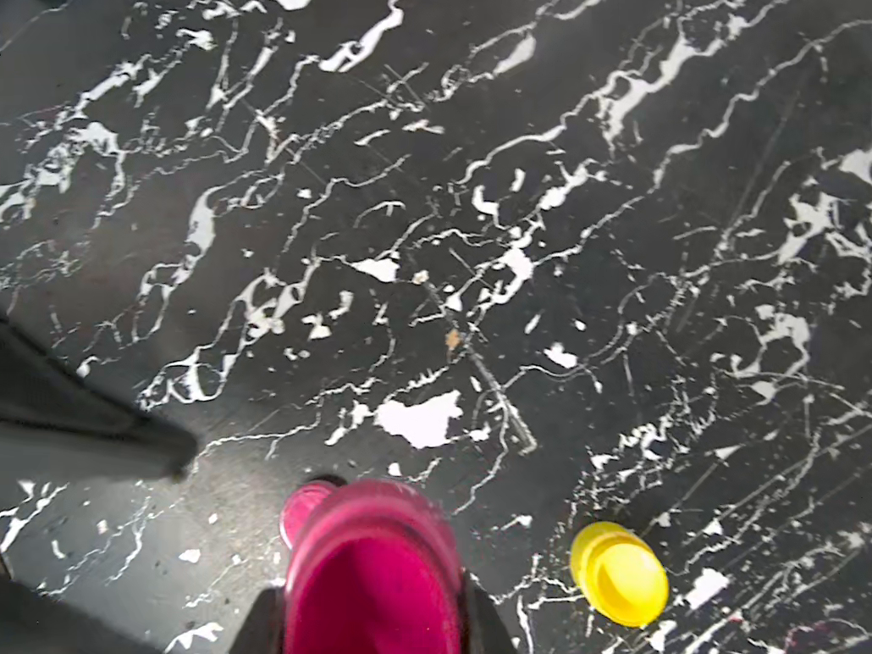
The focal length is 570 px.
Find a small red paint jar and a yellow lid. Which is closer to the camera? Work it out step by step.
Small red paint jar: at (371, 590), depth ≈ 8.8 cm
Yellow lid: at (619, 575), depth ≈ 23.1 cm
Compare the depths: 8.8 < 23.1
Answer: small red paint jar
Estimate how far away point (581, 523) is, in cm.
26.3
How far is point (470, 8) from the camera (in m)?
0.301
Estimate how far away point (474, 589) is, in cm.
9.2
